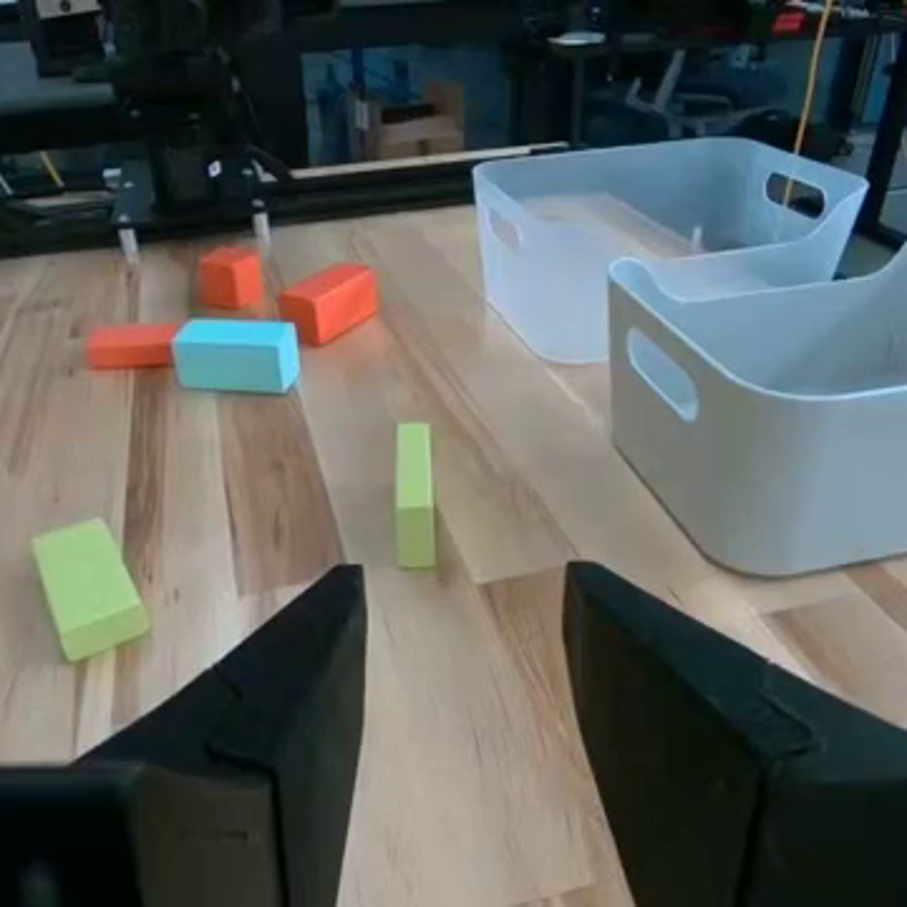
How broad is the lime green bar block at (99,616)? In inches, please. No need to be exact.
1 inch
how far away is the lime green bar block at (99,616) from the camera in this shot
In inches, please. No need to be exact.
11 inches
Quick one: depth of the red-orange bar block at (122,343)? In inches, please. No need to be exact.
19 inches
